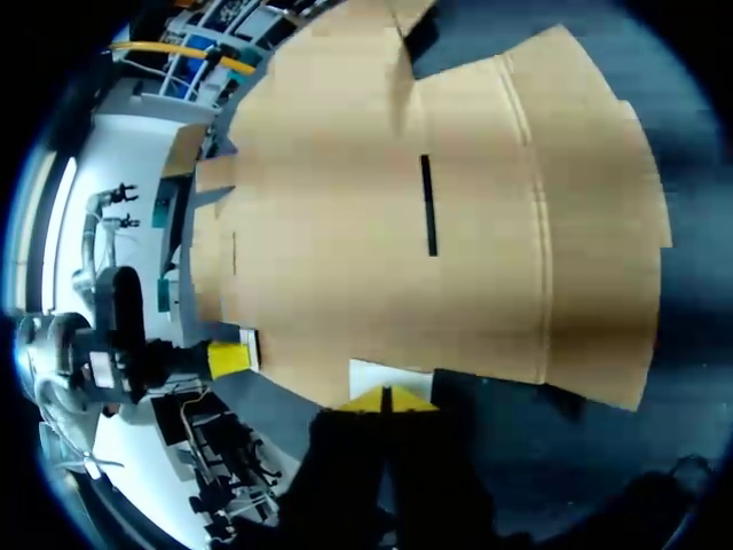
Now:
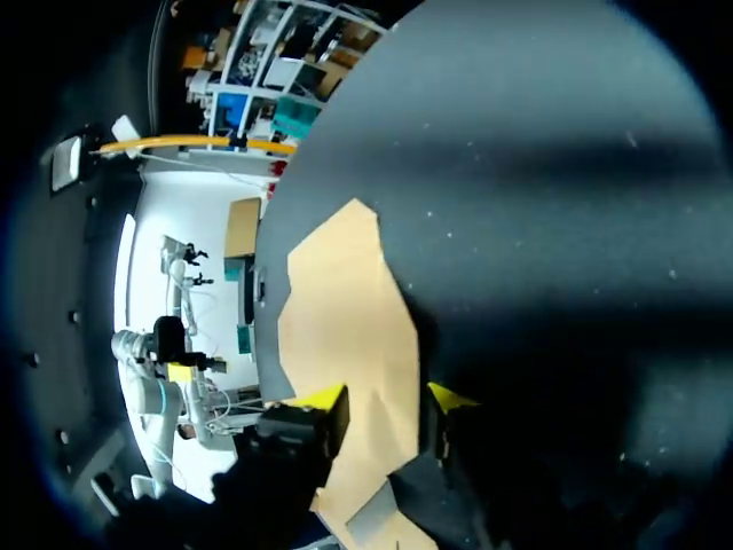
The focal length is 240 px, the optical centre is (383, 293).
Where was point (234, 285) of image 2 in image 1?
[159, 233]
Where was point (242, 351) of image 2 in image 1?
[161, 309]
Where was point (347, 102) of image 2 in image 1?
out of view
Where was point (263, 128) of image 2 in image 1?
[219, 76]
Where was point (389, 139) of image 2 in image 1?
out of view
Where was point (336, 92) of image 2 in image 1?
out of view
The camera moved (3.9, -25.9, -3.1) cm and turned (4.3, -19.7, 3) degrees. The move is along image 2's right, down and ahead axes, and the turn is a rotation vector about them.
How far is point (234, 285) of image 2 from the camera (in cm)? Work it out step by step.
In image 1: (159, 233)
Lens distortion: too large to triangulate
Depth ≈ 265.0 cm
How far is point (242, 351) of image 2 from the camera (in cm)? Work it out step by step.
In image 1: (161, 309)
Lens distortion: too large to triangulate
Depth ≈ 237.7 cm
